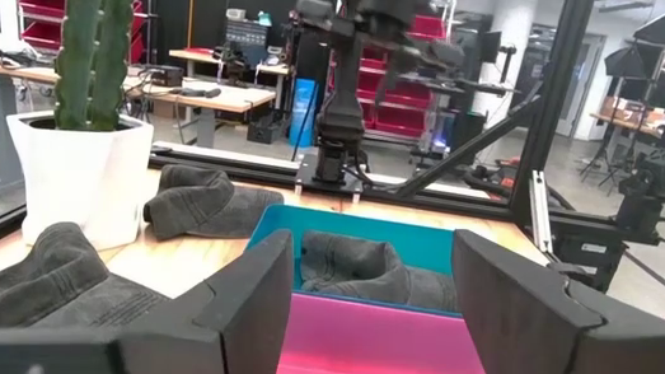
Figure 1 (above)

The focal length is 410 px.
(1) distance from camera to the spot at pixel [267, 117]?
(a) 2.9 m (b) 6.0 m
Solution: a
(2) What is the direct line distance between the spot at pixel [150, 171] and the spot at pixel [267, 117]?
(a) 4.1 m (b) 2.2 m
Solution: b
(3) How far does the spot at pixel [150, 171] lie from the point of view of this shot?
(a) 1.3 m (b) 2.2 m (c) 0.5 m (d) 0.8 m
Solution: d
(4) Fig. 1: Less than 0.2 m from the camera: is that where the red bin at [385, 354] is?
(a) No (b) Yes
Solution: a
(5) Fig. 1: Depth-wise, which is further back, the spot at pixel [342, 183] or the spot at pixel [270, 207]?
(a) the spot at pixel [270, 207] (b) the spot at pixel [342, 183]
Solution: b
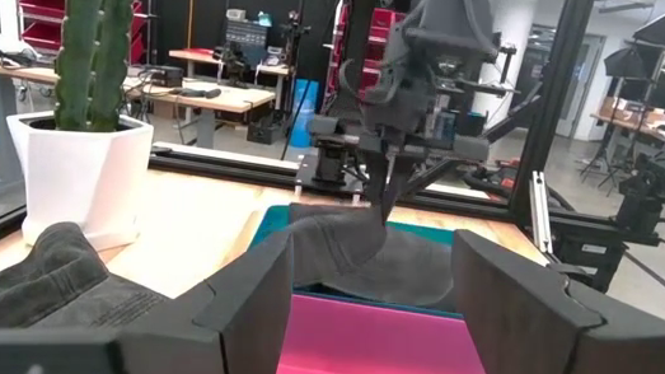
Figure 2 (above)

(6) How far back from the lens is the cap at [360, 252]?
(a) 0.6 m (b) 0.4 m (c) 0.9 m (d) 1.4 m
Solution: b
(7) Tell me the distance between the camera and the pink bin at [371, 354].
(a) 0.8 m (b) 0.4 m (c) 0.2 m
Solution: b
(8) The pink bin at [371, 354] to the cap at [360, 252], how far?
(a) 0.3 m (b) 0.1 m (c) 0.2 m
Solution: b
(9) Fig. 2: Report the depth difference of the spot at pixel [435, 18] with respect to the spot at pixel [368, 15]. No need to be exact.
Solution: -0.3 m.
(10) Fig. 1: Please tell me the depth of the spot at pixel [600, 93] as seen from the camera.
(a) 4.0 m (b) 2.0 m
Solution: a
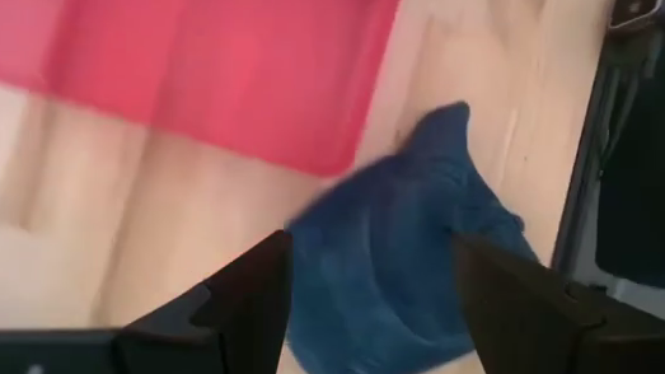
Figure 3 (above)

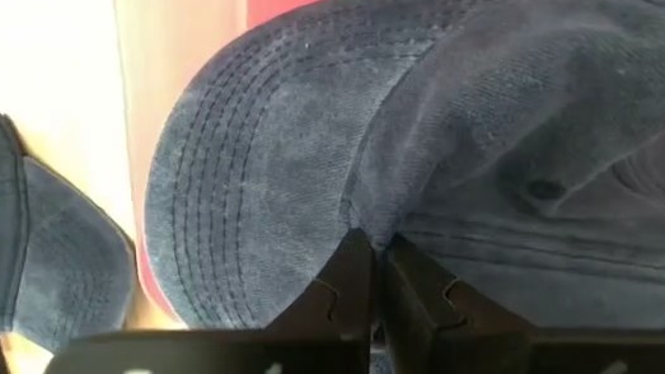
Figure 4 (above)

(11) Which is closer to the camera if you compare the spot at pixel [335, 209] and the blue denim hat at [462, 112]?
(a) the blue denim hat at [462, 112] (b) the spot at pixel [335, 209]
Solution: a
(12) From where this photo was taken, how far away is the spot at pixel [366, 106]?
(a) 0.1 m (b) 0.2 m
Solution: a
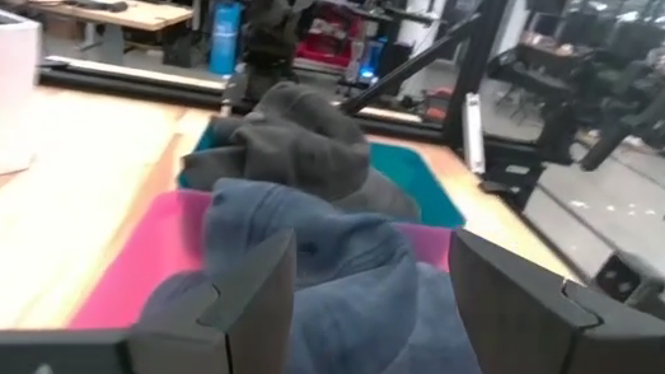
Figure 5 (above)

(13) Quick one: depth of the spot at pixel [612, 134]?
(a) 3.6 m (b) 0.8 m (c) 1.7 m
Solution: b
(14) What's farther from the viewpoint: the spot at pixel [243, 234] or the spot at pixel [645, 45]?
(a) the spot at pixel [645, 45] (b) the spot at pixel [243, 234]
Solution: a
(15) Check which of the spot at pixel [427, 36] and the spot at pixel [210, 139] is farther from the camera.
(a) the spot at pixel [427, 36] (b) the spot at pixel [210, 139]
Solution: a
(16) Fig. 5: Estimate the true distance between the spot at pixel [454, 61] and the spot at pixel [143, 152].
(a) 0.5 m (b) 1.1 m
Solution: a
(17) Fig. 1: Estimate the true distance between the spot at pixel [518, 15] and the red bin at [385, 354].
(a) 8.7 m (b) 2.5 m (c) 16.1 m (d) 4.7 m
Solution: d
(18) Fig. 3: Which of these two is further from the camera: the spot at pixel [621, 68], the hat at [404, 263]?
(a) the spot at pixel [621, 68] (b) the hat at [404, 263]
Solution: a
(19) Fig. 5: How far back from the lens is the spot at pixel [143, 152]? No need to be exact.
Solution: 0.5 m.
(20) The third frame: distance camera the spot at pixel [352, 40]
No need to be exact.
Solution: 0.3 m.
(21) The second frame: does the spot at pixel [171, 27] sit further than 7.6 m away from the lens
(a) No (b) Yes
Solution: a
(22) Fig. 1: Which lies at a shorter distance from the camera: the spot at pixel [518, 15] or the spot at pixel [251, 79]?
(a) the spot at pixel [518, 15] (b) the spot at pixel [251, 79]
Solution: b
